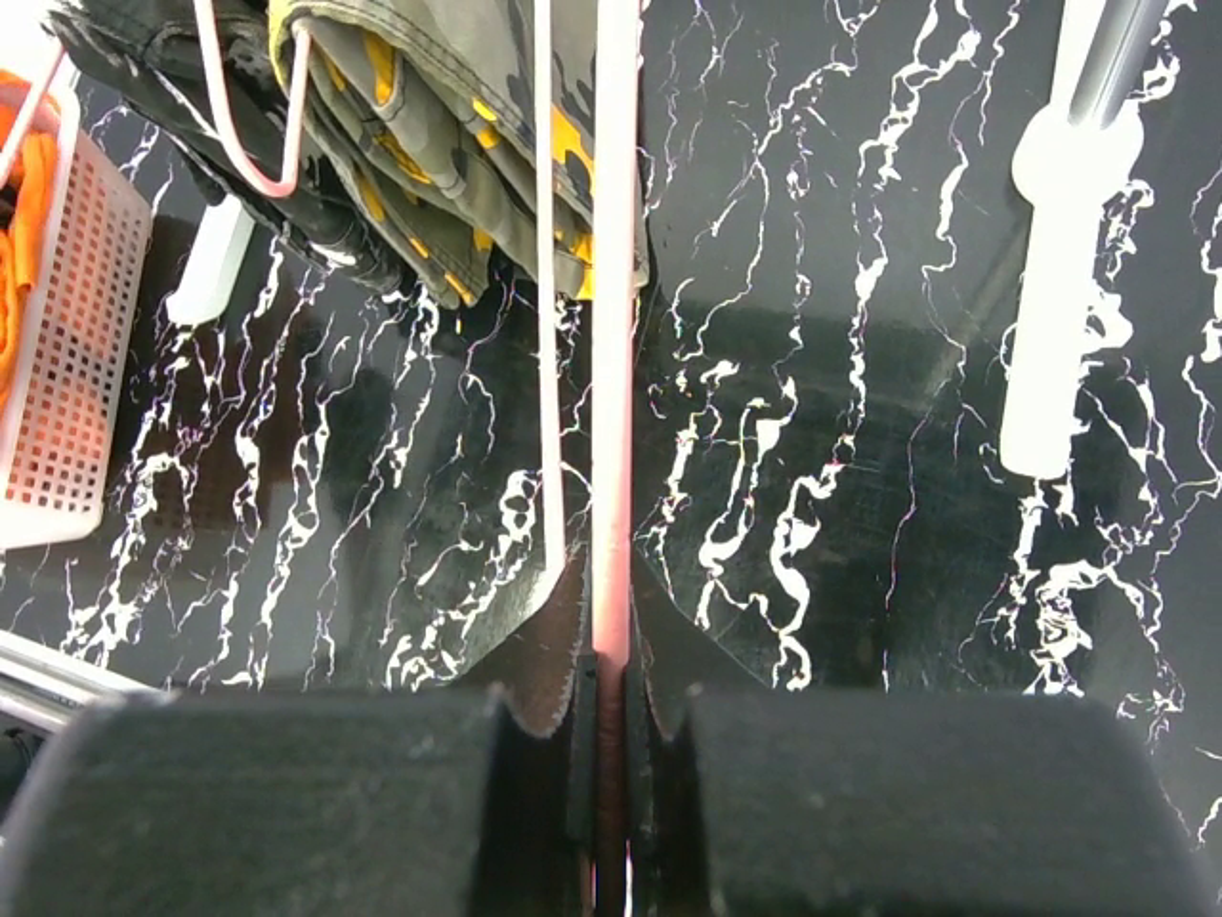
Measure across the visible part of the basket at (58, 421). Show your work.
Real span: about 27.4 cm
Opposite edges: (51, 541), (95, 144)
Apparent span = sqrt((95 - 51)^2 + (541 - 144)^2) = 399 px
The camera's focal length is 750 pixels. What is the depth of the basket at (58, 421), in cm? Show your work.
Distance = focal length * real span / apparent span = 750 * 27.4 / 399 = 51.5 cm
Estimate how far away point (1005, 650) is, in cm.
38.1
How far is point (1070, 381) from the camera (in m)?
0.38
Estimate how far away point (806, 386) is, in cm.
43.7
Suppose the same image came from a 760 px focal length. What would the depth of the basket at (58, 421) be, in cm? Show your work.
Distance = focal length * real span / apparent span = 760 * 27.4 / 399 = 52.2 cm
